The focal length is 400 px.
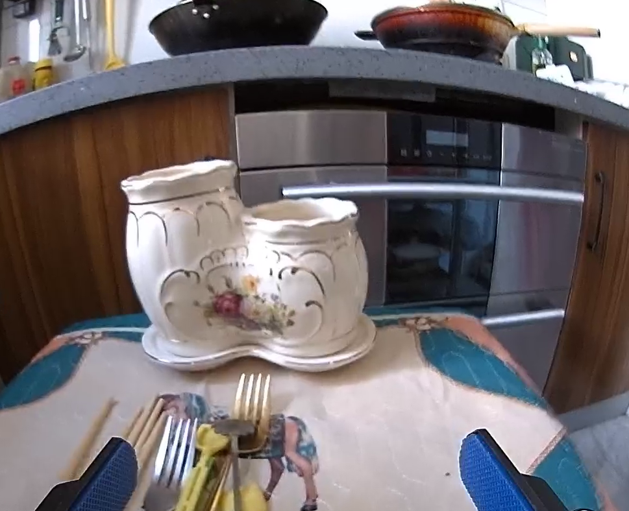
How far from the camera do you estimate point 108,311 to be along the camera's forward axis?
20.85 inches

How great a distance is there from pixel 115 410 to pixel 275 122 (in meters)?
0.393

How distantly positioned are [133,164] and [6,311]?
0.321 meters

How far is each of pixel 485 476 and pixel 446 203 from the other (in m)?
0.526

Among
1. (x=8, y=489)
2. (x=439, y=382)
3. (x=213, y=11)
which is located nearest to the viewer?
(x=8, y=489)

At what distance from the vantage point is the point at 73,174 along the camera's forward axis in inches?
18.44

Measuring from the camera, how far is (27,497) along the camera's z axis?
6.20 inches

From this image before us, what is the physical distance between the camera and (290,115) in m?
0.502

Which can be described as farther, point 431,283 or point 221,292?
point 431,283

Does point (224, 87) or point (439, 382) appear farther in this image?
point (224, 87)

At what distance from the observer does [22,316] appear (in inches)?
19.81

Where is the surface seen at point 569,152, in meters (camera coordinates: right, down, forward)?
(0.440, -0.200, 0.581)

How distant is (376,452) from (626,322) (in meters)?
0.880

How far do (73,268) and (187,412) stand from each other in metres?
0.378

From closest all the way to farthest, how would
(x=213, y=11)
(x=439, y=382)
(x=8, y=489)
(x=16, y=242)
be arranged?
(x=8, y=489) < (x=439, y=382) < (x=16, y=242) < (x=213, y=11)

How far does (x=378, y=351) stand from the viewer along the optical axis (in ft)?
1.019

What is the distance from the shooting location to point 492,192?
1.745 ft

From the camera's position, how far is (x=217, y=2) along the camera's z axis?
0.573m

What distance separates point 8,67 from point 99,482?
3.846ft

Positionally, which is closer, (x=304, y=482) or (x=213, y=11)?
(x=304, y=482)

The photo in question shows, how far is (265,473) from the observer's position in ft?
0.635

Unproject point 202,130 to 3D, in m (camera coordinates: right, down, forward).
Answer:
(-0.142, -0.167, 0.488)

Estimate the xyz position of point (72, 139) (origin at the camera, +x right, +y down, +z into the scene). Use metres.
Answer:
(-0.319, -0.171, 0.454)
